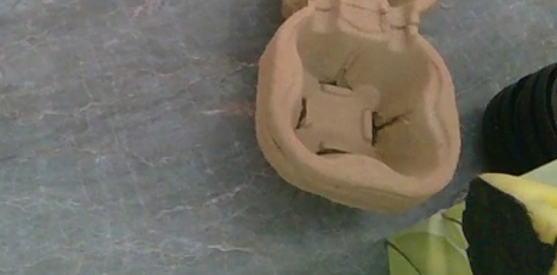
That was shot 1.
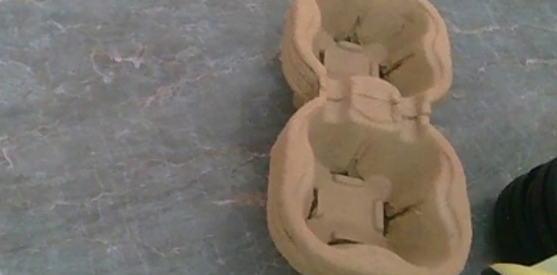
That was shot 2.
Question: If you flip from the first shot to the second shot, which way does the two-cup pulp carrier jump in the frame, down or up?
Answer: Down.

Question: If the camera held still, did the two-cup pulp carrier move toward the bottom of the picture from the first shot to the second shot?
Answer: Yes.

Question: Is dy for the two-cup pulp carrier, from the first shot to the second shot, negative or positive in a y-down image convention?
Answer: Positive.

